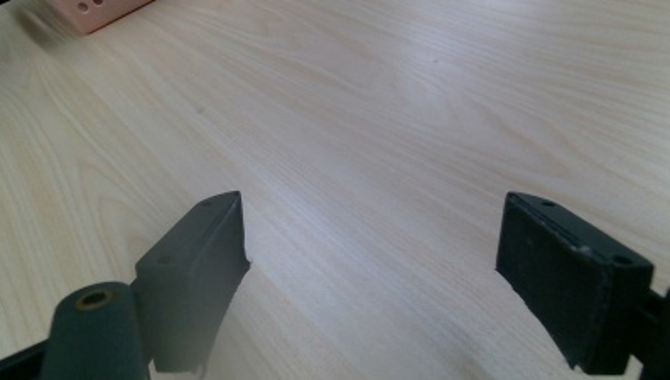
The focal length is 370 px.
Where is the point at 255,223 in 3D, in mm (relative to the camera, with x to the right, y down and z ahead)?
(-40, 17, 185)

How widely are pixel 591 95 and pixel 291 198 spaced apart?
0.575 ft

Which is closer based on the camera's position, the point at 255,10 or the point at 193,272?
the point at 193,272

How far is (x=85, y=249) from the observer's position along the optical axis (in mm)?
192

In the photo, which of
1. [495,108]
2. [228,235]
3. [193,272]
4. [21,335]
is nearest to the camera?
[193,272]

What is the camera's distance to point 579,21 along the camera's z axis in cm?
24.3

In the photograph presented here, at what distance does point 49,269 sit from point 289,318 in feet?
0.433

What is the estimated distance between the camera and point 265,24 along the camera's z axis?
31.0 centimetres

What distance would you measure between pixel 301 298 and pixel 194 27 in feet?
0.920

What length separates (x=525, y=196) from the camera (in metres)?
0.091

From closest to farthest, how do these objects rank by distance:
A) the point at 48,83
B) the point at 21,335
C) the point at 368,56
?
the point at 21,335 → the point at 368,56 → the point at 48,83

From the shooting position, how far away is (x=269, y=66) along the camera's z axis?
0.270m

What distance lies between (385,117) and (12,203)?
23.1 centimetres

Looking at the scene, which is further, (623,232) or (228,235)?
(623,232)

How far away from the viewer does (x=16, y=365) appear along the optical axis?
5.6cm

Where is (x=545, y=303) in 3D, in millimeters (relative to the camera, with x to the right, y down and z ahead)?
(47, 25, 81)

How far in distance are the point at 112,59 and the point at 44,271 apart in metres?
0.207

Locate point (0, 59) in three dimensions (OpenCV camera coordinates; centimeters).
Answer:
(-32.0, -12.5, 35.3)

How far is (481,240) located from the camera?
0.525 feet

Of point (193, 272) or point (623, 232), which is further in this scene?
point (623, 232)

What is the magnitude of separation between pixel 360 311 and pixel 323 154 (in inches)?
3.60

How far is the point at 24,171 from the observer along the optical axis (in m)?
0.240

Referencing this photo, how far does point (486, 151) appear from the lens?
0.189 metres
